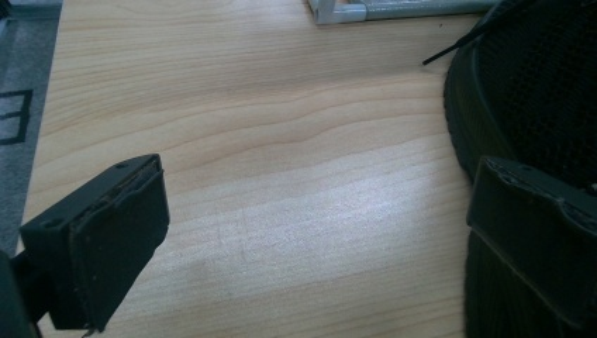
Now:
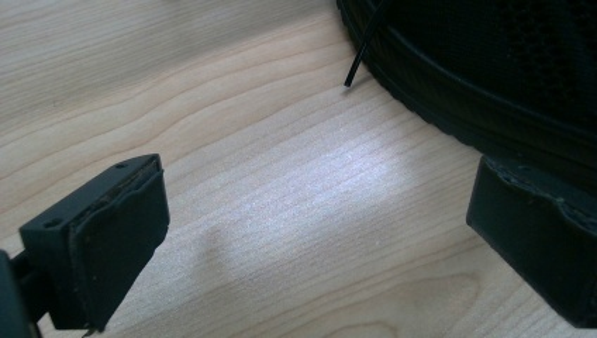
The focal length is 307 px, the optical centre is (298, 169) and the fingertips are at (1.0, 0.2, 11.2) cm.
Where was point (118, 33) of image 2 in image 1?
[279, 47]
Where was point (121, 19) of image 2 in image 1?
[281, 36]
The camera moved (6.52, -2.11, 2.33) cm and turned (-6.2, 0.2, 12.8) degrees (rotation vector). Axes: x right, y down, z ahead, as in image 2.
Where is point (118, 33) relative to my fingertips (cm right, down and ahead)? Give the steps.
Same point in image 1: (279, 47)
Lens distortion: small
Corrected for the turn = (279, 47) rotated by (6.2, -0.2, -12.8) degrees = (245, 15)
Parallax in x = 245 - 118 = 127 px
Pixels from centre = 245 - 298 = -53 px
Depth = (focal length * move right - pixels from centre * move ahead) / parallax = (307 * 6.52 - (-53) * 2.33) / 127 = (2001.64 - (-123.49)) / 127 = 2125.13 / 127 = 16.7 cm
Right of the camera = (x - centre x) * depth / focal length = (118 - 298) * 16.7 / 307 = -9.8 cm
Down from the camera = (y - centre y) * depth / focal length = (33 - 169) * 16.7 / 307 = -7.4 cm
From the fingertips = (right, down, depth) - fingertips = (-9.8, -7.4, 16.7) - (1.0, 0.2, 11.2) = (-10.8, -7.6, 5.5) cm
If I closed now, would that point be between the fingertips? no
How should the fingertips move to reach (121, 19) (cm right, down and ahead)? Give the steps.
Same point in image 1: (281, 36)
Lens distortion: small
Corrected for the turn = (281, 36) rotated by (6.2, -0.2, -12.8) degrees = (245, 2)
Parallax in x = 245 - 121 = 124 px
Pixels from centre = 245 - 298 = -53 px
Depth = (focal length * move right - pixels from centre * move ahead) / parallax = (307 * 6.52 - (-53) * 2.33) / 124 = (2001.64 - (-123.49)) / 124 = 2125.13 / 124 = 17.1 cm
Right of the camera: about -10.0 cm
Down from the camera: about -8.5 cm
From the fingertips = (right, down, depth) - fingertips = (-10.0, -8.5, 17.1) - (1.0, 0.2, 11.2) = (-11.0, -8.7, 5.9) cm
If I closed now, would that point be between the fingertips? no
